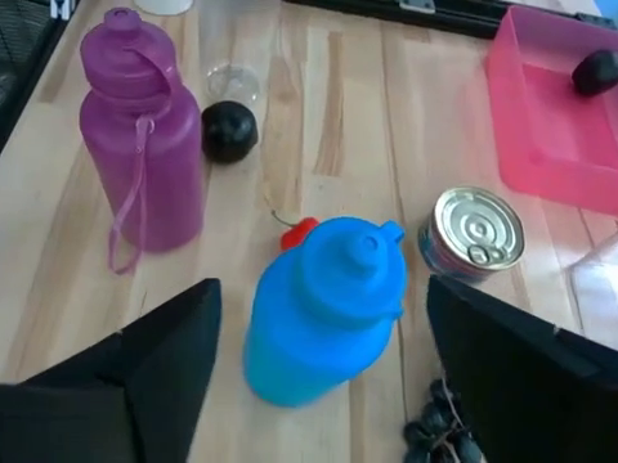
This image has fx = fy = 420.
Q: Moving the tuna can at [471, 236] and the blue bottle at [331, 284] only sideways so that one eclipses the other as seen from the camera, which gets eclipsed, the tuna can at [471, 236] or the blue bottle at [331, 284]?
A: the tuna can
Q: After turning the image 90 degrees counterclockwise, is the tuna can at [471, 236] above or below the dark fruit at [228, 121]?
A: above
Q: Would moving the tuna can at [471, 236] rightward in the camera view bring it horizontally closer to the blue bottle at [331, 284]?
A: no
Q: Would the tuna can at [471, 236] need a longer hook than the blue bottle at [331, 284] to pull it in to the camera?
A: yes
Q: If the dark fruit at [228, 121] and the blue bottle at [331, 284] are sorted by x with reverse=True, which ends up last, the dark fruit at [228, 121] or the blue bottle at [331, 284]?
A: the dark fruit
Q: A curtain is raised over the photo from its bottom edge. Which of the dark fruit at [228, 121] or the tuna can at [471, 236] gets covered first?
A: the tuna can
